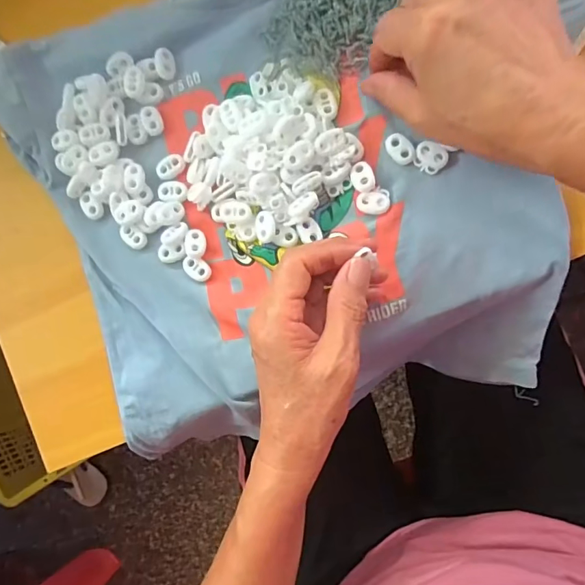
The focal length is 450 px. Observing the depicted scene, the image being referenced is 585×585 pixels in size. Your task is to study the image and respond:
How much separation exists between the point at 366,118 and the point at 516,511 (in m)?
0.335

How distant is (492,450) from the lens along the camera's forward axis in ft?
1.254

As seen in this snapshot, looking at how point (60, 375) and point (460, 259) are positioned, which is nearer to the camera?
point (460, 259)

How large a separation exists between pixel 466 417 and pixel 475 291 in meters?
0.133

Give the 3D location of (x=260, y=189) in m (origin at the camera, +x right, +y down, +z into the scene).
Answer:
(-0.023, -0.069, 0.320)

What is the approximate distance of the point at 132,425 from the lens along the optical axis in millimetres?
325

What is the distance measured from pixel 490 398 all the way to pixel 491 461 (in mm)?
53

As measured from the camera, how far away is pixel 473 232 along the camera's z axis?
0.320 m

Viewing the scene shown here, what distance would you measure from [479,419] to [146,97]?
0.372m

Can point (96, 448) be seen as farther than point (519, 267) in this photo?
Yes

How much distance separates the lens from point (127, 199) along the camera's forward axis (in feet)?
1.112

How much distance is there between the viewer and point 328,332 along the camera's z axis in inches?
10.20

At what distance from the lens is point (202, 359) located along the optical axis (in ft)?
1.074

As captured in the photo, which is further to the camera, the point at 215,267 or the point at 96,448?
the point at 96,448

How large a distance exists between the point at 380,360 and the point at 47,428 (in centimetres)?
27.7

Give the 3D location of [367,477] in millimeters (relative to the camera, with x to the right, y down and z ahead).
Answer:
(66, 168, 398)

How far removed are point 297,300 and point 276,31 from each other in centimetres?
21.1

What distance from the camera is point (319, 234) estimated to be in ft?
1.075

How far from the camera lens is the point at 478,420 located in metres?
0.388

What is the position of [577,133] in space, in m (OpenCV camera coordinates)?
(0.134, -0.074, 0.232)

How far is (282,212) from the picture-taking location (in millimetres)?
326
